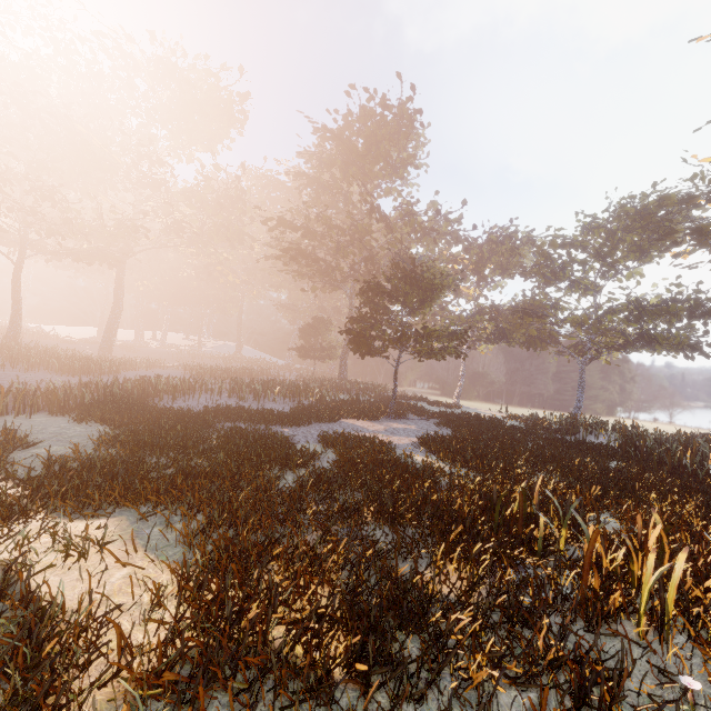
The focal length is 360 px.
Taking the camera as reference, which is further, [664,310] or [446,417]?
[664,310]

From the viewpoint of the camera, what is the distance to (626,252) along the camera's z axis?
89.8 feet

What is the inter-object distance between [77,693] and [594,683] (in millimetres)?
4640

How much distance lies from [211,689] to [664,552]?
6689 mm

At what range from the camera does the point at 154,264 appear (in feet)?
189

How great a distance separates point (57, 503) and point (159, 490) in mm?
1500

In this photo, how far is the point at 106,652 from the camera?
3221 millimetres

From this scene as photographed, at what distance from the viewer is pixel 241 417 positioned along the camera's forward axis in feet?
50.5

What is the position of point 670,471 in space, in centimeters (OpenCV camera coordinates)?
(1038, 382, 1171)

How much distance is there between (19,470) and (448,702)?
9188mm

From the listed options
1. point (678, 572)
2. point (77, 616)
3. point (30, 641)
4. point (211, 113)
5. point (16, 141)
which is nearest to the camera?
point (30, 641)

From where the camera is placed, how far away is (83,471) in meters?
7.07

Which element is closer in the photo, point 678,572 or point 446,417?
point 678,572

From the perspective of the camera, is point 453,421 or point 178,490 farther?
point 453,421

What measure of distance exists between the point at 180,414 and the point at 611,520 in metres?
14.3

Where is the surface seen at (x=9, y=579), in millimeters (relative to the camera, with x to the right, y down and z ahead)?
(-3852, 2492, 3957)

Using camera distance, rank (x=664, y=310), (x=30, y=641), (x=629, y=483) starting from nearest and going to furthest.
1. (x=30, y=641)
2. (x=629, y=483)
3. (x=664, y=310)

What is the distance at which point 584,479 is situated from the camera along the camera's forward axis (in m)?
10.4

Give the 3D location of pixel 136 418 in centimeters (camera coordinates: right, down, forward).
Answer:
(-821, 235, 1330)

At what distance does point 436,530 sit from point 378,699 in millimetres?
3196

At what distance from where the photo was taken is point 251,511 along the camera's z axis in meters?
6.72

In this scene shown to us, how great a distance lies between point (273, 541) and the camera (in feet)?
17.2

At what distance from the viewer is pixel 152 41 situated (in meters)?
36.8
